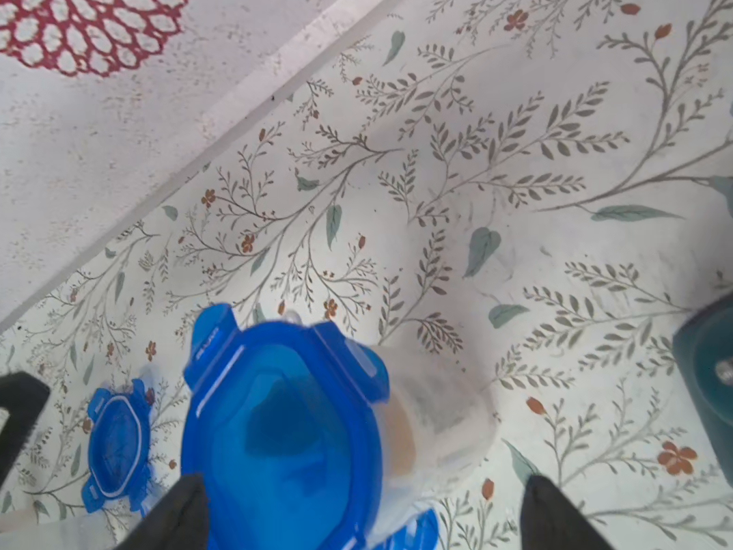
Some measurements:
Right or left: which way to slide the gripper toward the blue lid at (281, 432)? left
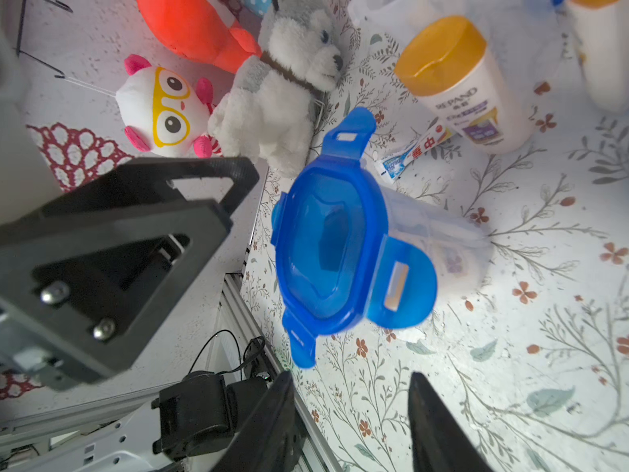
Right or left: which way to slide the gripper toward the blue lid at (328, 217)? left
